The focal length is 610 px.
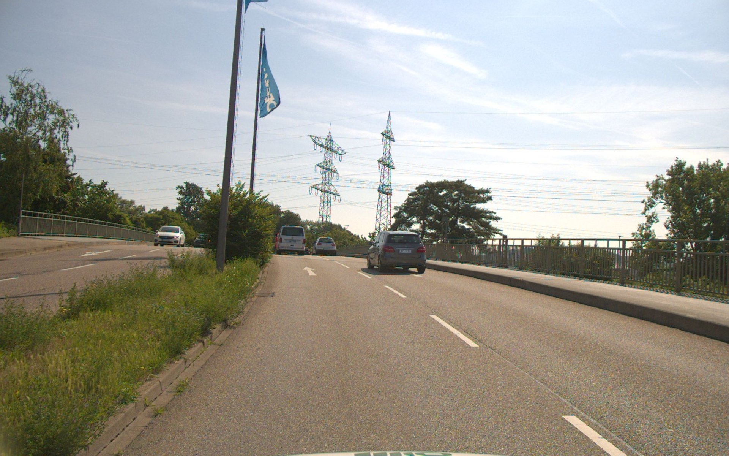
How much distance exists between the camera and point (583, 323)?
1026 cm

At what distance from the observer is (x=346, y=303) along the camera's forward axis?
13055mm

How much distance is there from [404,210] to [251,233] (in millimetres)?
44890

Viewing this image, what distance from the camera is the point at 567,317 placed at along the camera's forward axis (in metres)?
10.9

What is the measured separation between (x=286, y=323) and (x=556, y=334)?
169 inches

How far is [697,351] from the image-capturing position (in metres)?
7.84

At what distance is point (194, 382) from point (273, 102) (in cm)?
2682

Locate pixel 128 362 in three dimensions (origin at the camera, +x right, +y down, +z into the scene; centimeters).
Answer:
(-233, 127, 590)

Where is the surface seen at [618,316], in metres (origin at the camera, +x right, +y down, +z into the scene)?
(4.52, 1.60, 11.18)

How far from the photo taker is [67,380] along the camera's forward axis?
202 inches

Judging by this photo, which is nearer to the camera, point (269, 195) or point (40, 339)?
point (40, 339)

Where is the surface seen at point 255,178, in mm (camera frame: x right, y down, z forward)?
(-6029, -2281, 32050)

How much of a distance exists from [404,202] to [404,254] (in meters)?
42.9

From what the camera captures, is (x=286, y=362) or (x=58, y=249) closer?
(x=286, y=362)

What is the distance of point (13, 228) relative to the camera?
31.4 meters

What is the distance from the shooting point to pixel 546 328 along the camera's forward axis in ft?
31.6

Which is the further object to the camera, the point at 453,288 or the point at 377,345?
the point at 453,288

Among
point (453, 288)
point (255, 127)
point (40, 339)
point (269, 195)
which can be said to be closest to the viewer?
point (40, 339)

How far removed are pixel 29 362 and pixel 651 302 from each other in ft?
33.4

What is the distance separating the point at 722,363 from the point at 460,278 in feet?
43.2

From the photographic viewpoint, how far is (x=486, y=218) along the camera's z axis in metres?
66.3

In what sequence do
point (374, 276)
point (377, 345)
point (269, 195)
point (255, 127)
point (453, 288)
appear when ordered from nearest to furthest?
point (377, 345)
point (453, 288)
point (374, 276)
point (269, 195)
point (255, 127)

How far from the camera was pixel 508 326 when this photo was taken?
32.9 feet
